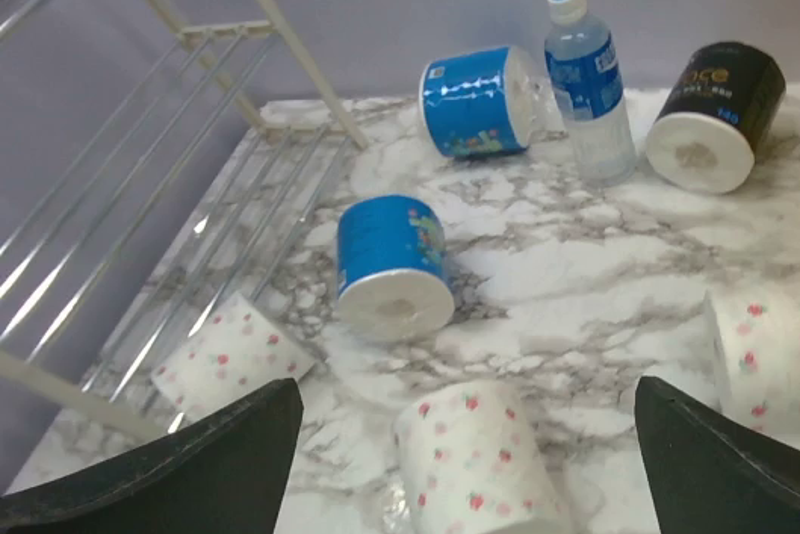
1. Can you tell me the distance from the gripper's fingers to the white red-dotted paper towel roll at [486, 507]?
26.8 cm.
